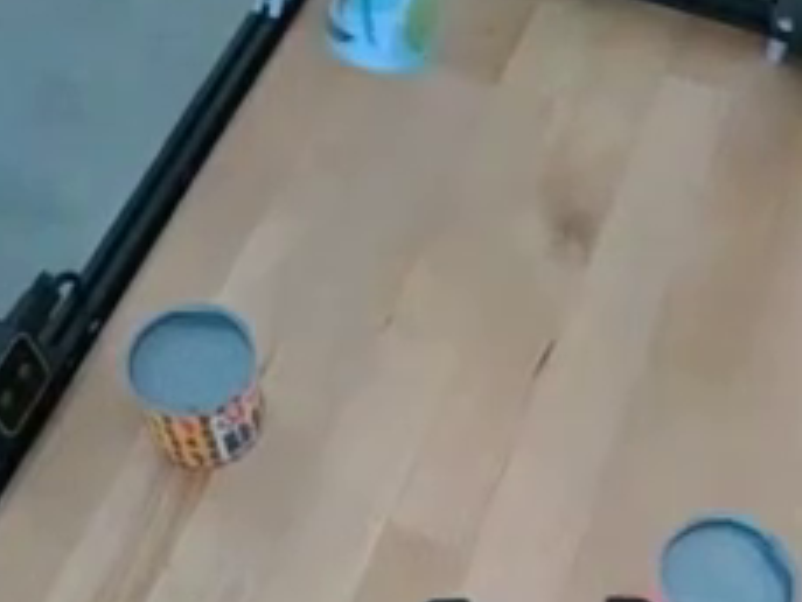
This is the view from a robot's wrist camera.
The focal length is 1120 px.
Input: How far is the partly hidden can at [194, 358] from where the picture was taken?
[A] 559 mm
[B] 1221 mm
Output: A
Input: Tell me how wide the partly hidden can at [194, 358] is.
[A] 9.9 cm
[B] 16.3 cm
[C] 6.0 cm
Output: C
